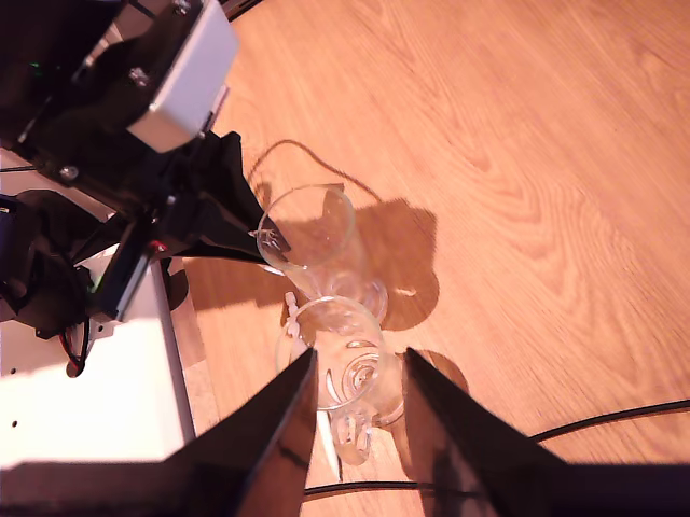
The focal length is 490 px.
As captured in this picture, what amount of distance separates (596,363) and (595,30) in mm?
299

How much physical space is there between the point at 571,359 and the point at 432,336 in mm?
95

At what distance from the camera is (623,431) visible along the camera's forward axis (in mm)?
309

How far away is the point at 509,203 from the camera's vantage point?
0.392 metres

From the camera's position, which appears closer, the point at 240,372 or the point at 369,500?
the point at 369,500

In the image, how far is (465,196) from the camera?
0.406 m

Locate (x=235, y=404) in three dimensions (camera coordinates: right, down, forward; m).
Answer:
(-0.091, 0.115, 0.387)

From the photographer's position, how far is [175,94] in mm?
189

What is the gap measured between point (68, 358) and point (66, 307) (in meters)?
0.047

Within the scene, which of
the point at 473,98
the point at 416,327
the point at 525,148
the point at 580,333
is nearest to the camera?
the point at 580,333

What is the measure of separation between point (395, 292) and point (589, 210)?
159mm

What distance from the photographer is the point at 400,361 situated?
0.348m

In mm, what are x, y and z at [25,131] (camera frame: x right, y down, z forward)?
(-148, -58, 223)

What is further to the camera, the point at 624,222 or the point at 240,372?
the point at 240,372

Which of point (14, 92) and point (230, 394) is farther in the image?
point (230, 394)

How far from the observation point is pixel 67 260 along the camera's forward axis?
0.444 m

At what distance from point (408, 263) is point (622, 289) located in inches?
6.03

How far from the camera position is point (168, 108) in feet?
0.616

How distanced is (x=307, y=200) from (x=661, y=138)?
28.0 centimetres

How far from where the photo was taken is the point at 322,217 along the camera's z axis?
329 millimetres

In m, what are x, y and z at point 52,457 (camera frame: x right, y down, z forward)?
(-0.247, 0.165, 0.406)

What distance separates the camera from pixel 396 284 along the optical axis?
1.282ft

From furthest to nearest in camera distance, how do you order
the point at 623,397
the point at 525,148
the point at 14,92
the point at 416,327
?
the point at 525,148 → the point at 416,327 → the point at 623,397 → the point at 14,92
